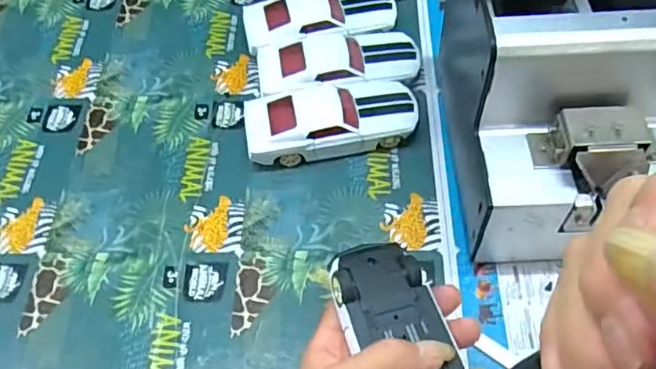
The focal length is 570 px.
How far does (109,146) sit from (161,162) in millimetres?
49

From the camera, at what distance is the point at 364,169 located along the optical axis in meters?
0.43

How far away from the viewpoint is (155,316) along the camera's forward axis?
376 millimetres

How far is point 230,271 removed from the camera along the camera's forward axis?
0.39 metres

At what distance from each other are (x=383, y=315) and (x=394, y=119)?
0.549ft

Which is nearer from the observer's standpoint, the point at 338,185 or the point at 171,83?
the point at 338,185

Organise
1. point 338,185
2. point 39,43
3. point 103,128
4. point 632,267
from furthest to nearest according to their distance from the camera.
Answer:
point 39,43 → point 103,128 → point 338,185 → point 632,267

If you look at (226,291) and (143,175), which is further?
(143,175)

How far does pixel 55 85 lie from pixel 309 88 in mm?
230

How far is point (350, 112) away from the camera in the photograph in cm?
42.1

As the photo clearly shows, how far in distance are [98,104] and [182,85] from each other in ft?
0.23

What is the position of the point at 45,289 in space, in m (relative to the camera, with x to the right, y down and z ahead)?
(-0.193, 0.072, 0.391)

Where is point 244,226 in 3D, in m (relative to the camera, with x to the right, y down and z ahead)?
(-0.061, 0.030, 0.410)

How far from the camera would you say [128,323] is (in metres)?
0.38

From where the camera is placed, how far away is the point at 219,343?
36.3 centimetres

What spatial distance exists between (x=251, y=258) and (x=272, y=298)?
34 mm

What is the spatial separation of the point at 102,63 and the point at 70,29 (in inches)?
2.23

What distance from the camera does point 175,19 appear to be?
52.2 centimetres

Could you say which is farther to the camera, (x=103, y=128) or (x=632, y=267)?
(x=103, y=128)

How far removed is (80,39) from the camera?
1.707 ft

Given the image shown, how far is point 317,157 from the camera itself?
16.73 inches

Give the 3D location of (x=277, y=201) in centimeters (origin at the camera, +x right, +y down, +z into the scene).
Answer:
(-3.7, 1.3, 41.9)

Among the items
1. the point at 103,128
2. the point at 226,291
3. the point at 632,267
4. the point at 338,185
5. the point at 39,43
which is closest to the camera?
the point at 632,267
